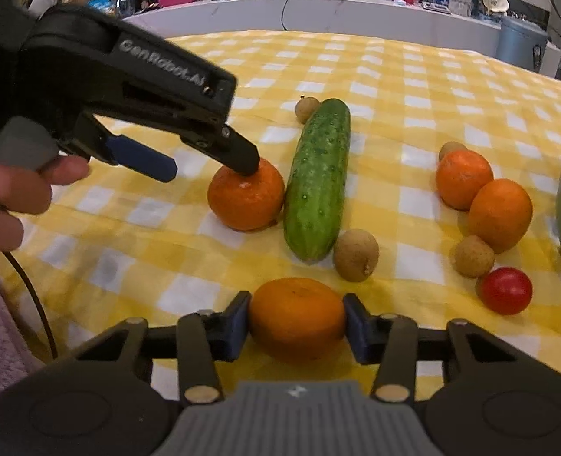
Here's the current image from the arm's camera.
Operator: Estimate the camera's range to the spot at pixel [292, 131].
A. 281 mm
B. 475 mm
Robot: A
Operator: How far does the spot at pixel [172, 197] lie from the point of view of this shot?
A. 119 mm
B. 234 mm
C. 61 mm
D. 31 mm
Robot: B
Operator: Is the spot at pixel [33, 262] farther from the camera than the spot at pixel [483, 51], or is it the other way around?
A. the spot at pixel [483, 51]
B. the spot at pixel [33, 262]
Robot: A
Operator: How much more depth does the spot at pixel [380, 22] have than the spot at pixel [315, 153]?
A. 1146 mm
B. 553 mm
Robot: A
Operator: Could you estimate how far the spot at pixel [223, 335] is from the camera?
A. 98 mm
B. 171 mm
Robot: A
